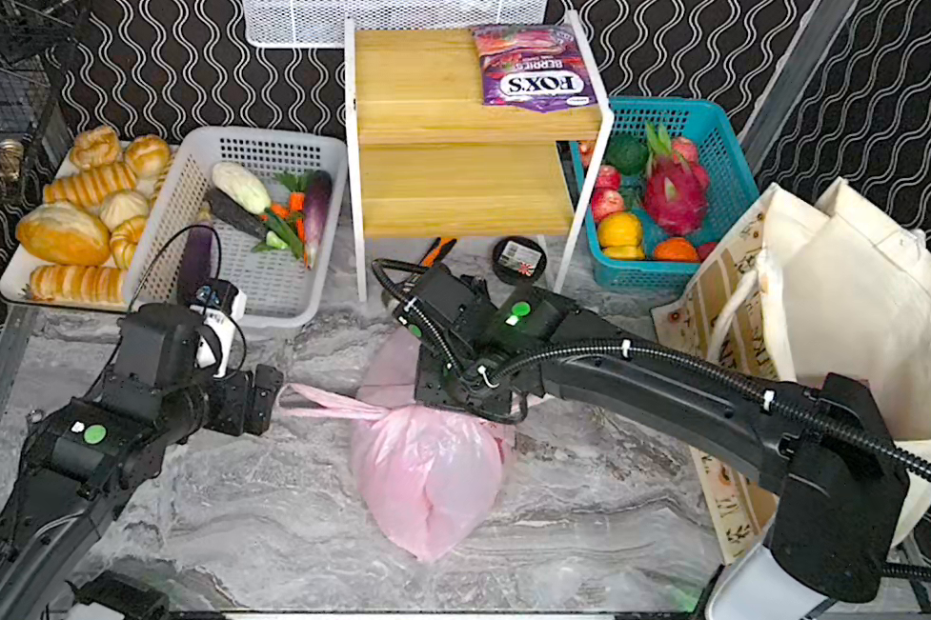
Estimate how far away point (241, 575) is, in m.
0.82
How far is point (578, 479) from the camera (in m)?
0.88
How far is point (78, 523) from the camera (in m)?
0.49
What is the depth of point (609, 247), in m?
1.05
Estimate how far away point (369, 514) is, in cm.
82.9
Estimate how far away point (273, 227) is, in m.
1.08
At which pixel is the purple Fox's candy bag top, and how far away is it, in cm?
(541, 70), 81.7 cm
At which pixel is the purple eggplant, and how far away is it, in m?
(317, 202), 1.077 m
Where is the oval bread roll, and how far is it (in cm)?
(54, 232), 105.6 cm
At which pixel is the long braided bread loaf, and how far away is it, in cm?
(74, 285), 103.2 cm
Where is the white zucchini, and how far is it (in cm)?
(239, 184), 109.3 cm
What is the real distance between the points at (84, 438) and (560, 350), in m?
0.37
